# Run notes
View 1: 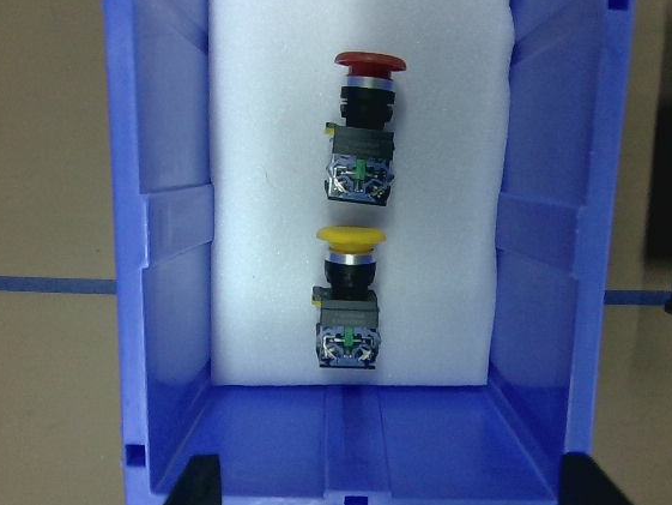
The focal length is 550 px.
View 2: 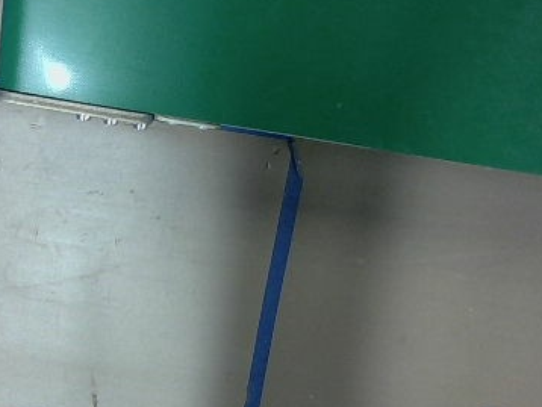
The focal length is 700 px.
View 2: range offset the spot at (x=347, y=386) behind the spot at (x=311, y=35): 13.6 cm
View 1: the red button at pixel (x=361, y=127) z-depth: 29.3 cm
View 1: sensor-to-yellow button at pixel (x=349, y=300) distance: 30.8 cm
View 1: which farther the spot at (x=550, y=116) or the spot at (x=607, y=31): The spot at (x=550, y=116)
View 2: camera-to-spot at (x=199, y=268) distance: 43.9 cm
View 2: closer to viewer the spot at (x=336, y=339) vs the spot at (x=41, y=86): The spot at (x=41, y=86)
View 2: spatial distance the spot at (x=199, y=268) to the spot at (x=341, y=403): 13.2 cm
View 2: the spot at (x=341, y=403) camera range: 47.2 cm
